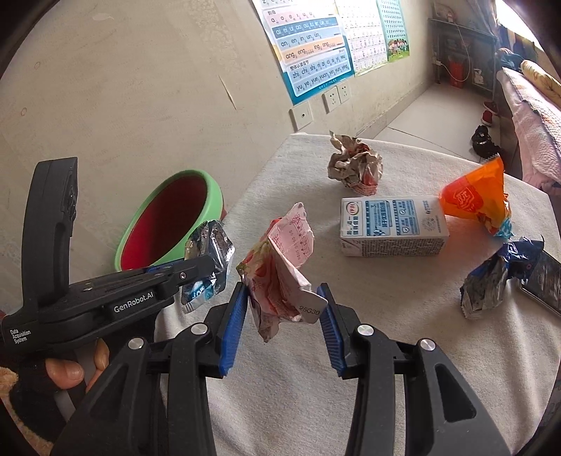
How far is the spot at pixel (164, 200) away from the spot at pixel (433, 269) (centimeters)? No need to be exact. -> Around 49 cm.
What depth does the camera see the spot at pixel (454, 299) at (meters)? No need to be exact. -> Maybe 0.16 m.
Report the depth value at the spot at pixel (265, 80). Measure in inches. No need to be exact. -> Approximately 20 in.
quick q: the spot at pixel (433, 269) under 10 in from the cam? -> Yes.
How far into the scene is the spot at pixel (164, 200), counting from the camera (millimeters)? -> I'd estimate 424 mm.
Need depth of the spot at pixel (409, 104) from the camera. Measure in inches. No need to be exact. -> It's 45 in away.
